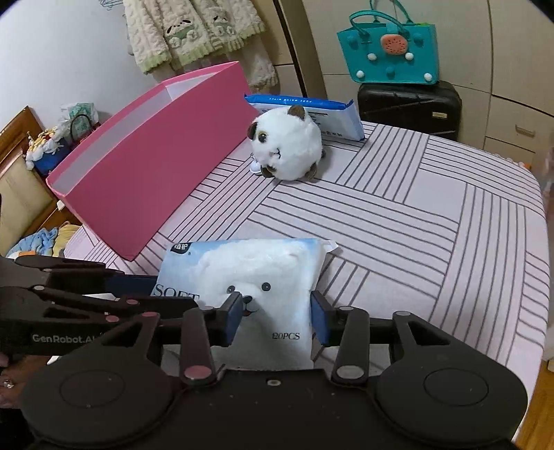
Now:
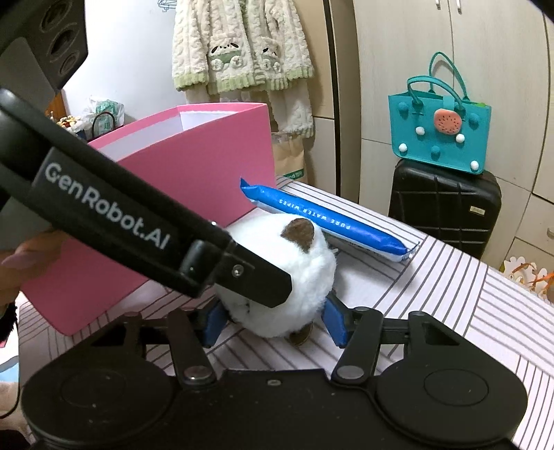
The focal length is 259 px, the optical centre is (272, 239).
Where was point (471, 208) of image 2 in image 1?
[433, 114]
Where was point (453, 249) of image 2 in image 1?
[400, 129]
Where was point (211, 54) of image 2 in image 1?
[167, 34]
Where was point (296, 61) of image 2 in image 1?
[246, 21]
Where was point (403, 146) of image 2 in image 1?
[360, 73]
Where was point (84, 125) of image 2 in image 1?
[62, 132]
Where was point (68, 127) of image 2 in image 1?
[48, 139]
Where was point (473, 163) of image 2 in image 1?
[426, 75]
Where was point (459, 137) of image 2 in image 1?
[408, 55]
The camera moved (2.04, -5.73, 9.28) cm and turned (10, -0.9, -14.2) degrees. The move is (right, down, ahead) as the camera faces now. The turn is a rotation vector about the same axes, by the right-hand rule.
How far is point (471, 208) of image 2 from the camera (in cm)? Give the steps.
In image 1: (433, 114)
Lens distortion: too large to triangulate
Depth by eye ≈ 56.3 cm
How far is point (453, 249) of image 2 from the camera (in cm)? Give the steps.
In image 1: (400, 129)
Lens distortion: too large to triangulate
Depth by eye ≈ 20.7 cm
